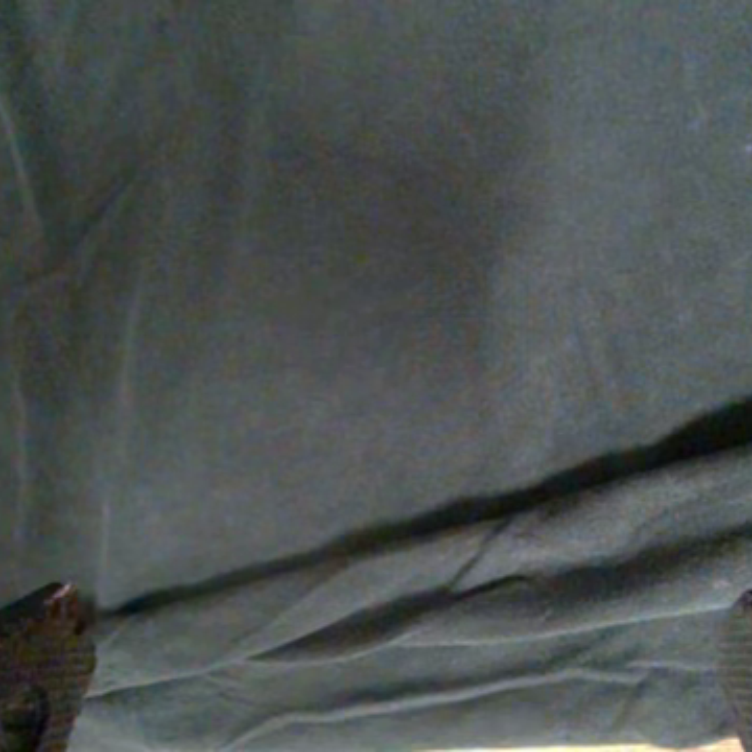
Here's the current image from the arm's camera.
the dark fabric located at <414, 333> horizontal offset from tool tip - right by 2 mm
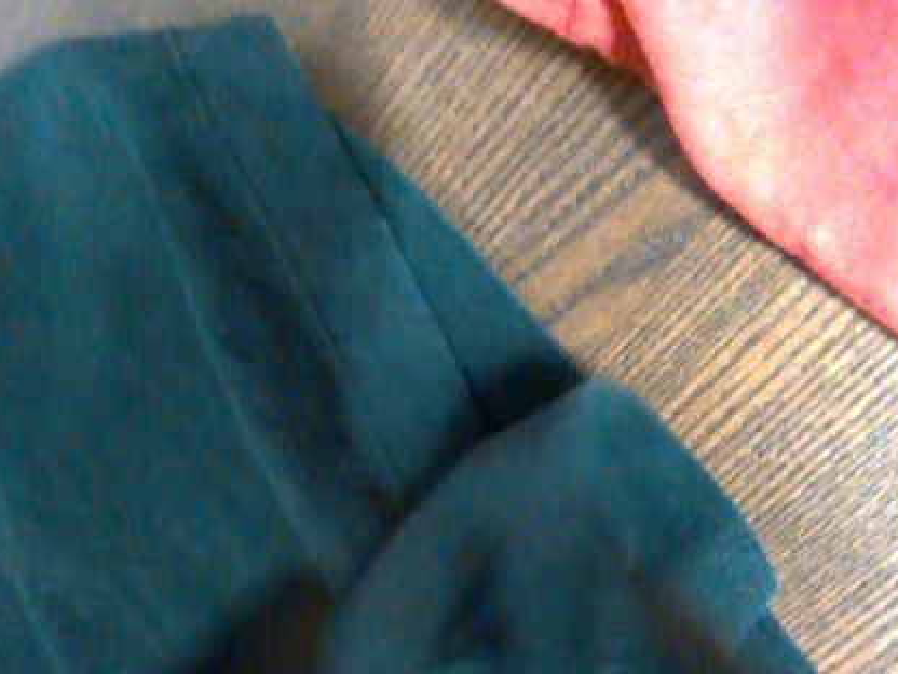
the dark fabric located at <201, 437> horizontal offset from tool tip - left by 64 mm
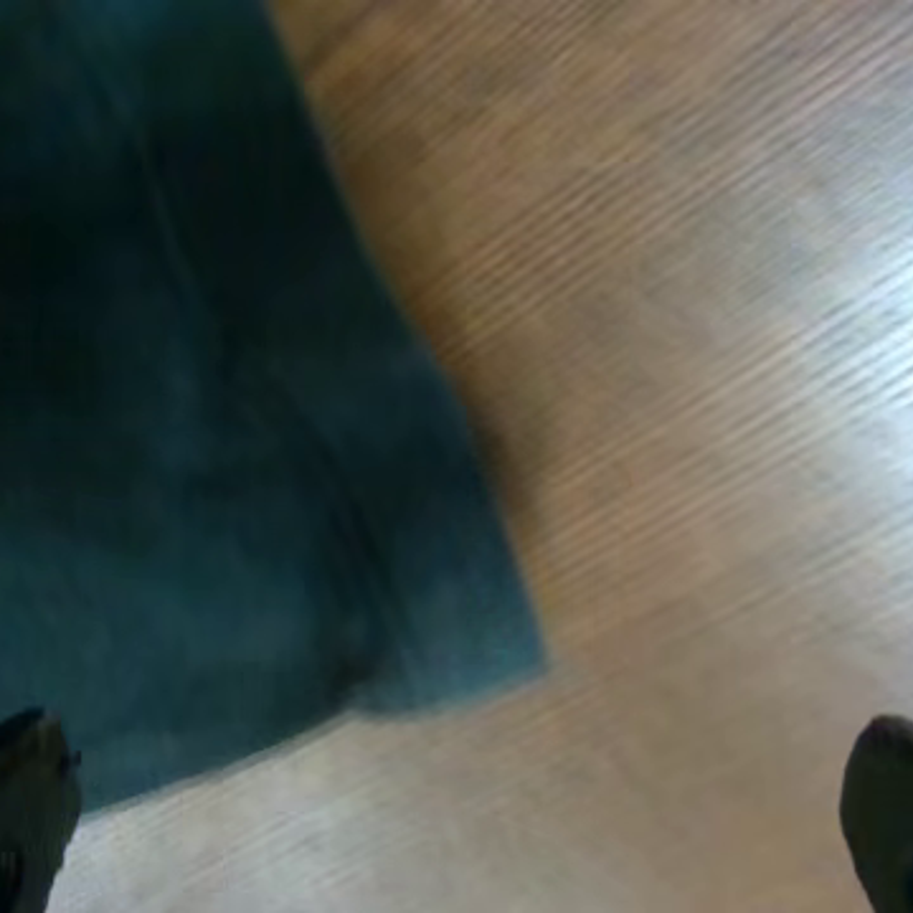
the dark fabric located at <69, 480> horizontal offset from tool tip - left by 65 mm
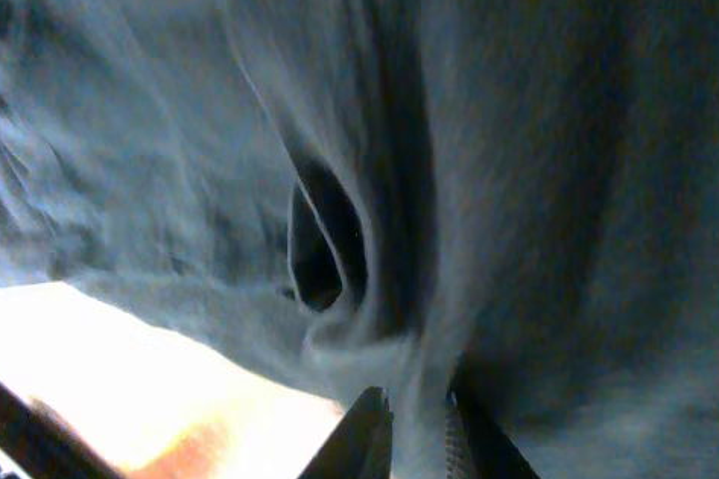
the black fabric located at <661, 213> horizontal offset from tool tip - right by 53 mm
